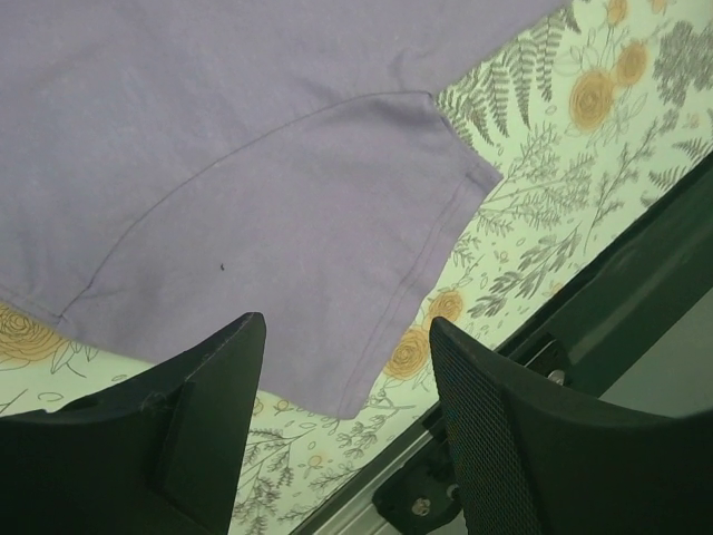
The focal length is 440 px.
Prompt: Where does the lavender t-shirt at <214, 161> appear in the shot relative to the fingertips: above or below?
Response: Above

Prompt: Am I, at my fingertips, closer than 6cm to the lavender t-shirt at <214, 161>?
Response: No

